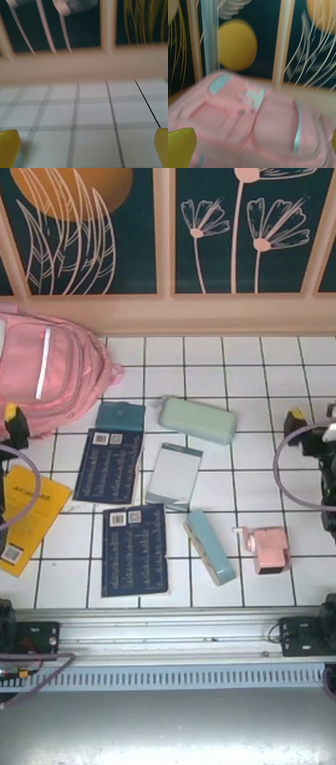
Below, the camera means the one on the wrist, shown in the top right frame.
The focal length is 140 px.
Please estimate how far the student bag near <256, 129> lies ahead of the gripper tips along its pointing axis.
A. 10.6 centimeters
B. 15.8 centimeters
B
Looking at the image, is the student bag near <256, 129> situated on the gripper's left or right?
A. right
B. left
B
